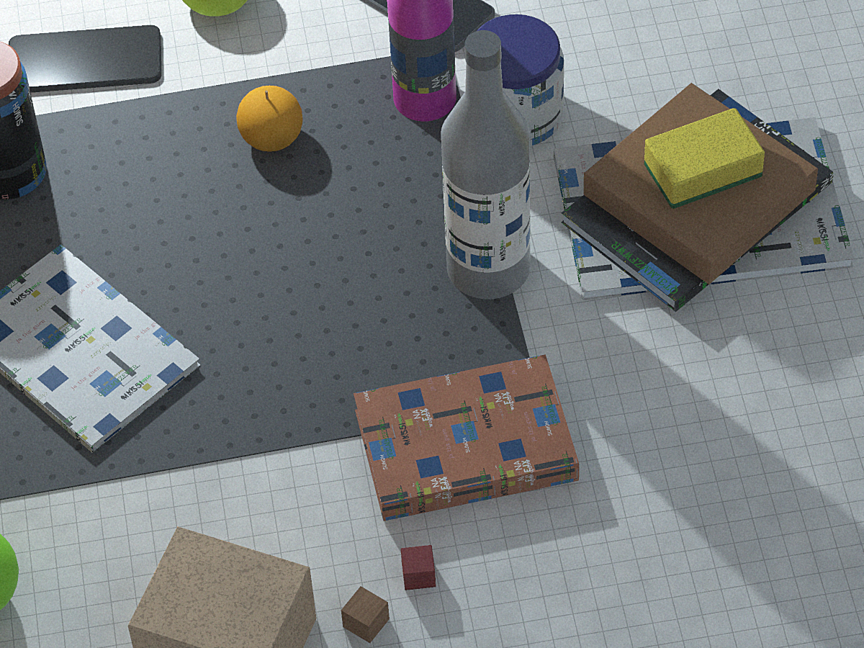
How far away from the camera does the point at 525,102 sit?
256.9cm

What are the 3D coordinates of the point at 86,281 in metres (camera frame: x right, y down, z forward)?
(-0.313, -0.038, 2.534)

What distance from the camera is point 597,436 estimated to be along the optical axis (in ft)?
7.981

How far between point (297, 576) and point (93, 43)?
691 mm

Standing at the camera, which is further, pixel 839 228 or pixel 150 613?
pixel 839 228

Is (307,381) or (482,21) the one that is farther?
(482,21)

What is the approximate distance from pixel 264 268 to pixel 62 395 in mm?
225

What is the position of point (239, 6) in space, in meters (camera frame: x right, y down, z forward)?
(-0.187, -0.308, 2.715)

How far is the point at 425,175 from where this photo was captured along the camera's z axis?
260.9 centimetres

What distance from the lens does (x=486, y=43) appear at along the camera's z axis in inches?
90.59

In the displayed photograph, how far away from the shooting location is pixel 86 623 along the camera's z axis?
2338 millimetres

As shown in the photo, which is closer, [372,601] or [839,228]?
[372,601]

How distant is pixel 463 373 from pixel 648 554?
0.231 meters

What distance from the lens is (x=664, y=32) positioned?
2708 mm

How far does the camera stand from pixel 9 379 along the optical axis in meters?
2.482

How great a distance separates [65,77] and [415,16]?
0.373 metres

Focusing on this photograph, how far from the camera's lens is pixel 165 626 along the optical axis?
2.237m

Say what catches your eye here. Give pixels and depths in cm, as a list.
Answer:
- book (466,437): 240.2 cm
- bottle (486,180): 238.5 cm
